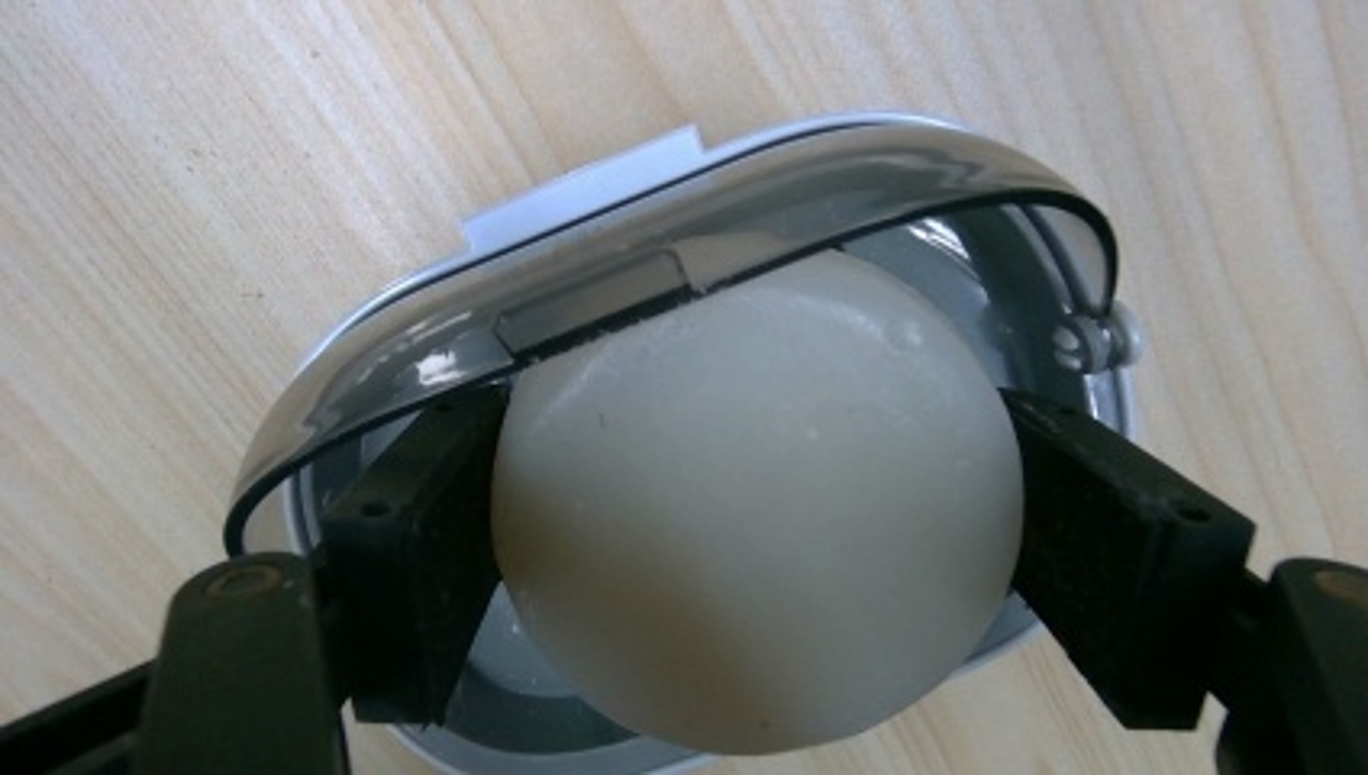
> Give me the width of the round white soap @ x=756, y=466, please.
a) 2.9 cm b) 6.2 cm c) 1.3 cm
b
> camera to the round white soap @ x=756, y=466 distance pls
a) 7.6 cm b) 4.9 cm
a
